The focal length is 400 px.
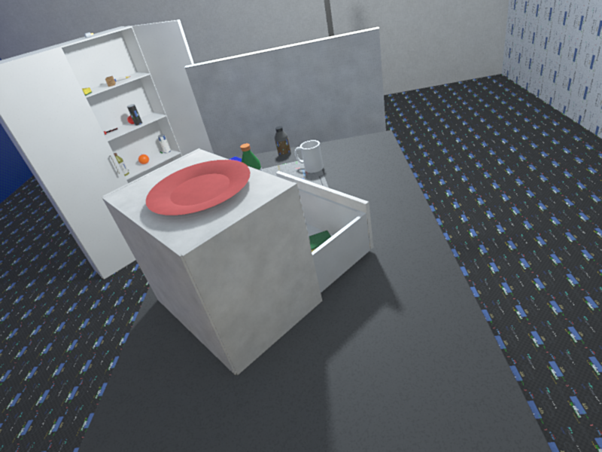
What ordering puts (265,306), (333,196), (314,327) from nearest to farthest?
(265,306) → (314,327) → (333,196)

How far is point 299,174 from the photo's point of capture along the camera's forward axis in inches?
59.92

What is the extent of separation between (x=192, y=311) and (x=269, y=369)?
201 millimetres

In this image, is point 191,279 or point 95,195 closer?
point 191,279

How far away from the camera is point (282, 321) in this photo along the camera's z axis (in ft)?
2.912

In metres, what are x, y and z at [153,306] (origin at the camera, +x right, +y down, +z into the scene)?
(-0.394, 0.214, 1.068)

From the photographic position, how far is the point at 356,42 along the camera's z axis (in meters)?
1.709

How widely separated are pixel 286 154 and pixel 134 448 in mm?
1186

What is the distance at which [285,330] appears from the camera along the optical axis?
0.905 metres

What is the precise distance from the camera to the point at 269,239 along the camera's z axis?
30.71 inches

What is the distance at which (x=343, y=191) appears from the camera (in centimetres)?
136.3

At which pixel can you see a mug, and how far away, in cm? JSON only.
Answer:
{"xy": [311, 156], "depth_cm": 147.4}

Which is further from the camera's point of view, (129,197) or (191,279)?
(129,197)

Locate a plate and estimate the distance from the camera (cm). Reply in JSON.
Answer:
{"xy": [198, 187], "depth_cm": 84.1}

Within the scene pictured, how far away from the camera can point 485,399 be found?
2.312ft

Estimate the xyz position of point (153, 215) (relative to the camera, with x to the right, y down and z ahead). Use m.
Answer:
(-0.291, -0.021, 0.787)

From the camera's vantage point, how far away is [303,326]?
0.915m

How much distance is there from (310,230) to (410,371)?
530mm

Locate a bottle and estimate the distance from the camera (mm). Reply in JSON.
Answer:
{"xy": [282, 142], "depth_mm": 1633}

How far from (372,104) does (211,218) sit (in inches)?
53.16
